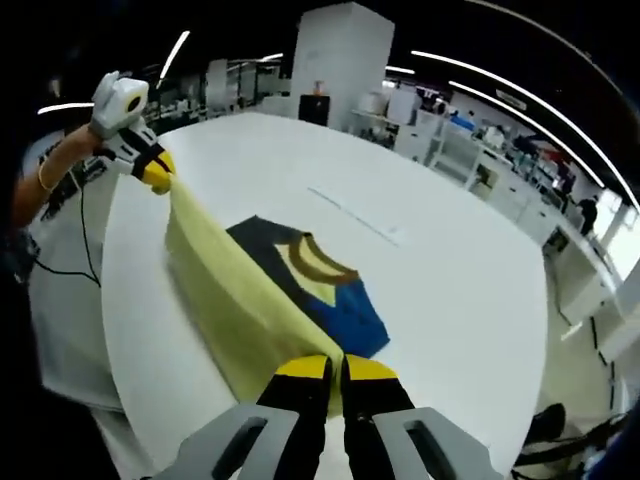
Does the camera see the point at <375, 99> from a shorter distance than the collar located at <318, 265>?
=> no
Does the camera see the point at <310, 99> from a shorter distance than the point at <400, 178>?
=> no
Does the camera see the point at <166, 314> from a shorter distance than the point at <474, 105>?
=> yes
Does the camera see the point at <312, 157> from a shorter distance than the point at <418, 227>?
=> no
